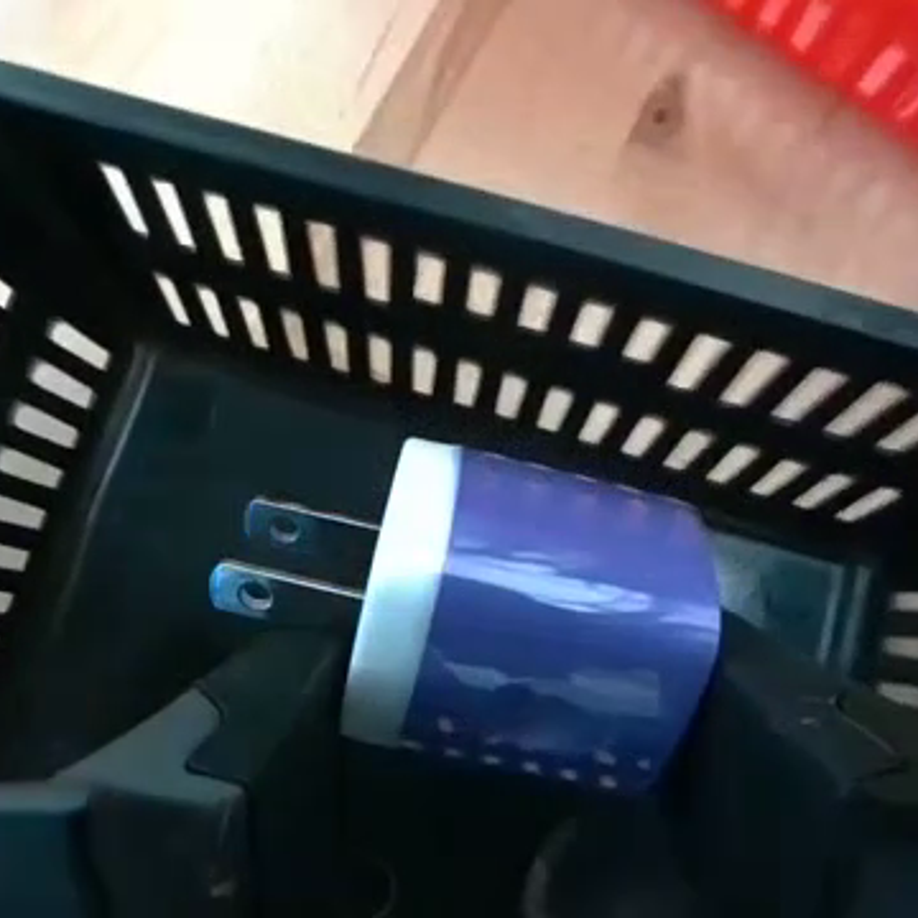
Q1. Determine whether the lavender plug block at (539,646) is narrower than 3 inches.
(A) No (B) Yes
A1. (B)

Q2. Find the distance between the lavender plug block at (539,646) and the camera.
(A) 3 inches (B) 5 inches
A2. (A)

